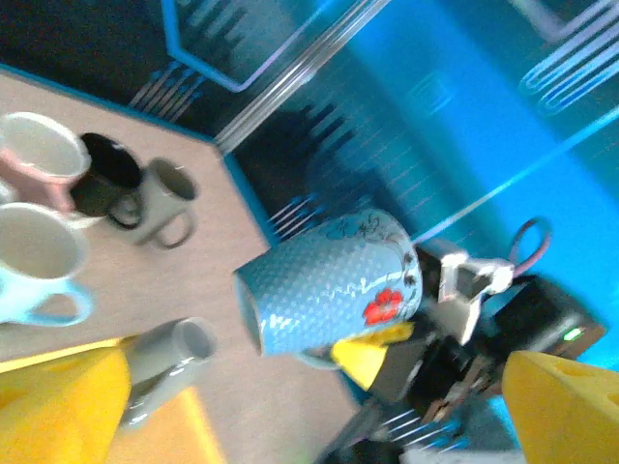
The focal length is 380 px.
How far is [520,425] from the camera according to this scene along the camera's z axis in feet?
0.282

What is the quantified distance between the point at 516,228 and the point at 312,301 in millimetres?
632

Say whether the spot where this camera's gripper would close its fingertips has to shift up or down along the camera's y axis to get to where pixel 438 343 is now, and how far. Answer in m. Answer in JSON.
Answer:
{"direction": "down", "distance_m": 0.054}

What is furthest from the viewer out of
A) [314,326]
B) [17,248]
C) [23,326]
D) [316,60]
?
[316,60]

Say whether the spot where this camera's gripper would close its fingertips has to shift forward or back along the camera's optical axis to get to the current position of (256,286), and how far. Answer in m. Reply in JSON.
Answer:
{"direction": "forward", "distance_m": 0.128}

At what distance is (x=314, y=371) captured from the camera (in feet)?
2.382

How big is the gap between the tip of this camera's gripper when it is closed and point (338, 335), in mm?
143

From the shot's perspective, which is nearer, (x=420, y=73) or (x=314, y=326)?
(x=314, y=326)

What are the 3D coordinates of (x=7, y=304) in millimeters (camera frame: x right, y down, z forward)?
(-260, 62, 320)

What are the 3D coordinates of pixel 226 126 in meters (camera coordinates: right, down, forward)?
(-0.217, -0.276, 0.985)

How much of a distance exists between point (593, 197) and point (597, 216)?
33 mm

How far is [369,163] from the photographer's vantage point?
846 millimetres

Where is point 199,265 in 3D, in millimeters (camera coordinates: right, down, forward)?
(-188, 58, 644)

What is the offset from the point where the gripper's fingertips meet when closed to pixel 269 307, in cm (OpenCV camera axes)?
(-2.4, 0.9, 12.2)

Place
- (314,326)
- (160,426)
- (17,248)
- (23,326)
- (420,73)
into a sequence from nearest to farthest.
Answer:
(314,326), (17,248), (23,326), (160,426), (420,73)

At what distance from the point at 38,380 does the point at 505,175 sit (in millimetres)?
793

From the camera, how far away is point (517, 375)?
87mm

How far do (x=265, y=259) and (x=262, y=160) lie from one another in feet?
2.528

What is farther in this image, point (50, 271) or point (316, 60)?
point (316, 60)

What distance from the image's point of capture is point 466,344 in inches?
11.80

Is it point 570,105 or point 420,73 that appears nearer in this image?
point 570,105

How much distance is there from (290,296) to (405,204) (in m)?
0.636

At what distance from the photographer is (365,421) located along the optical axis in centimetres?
74.8

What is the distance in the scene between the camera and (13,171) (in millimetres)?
355

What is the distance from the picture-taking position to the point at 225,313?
24.65 inches

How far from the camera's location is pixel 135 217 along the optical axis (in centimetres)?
50.4

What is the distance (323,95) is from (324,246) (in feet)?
2.459
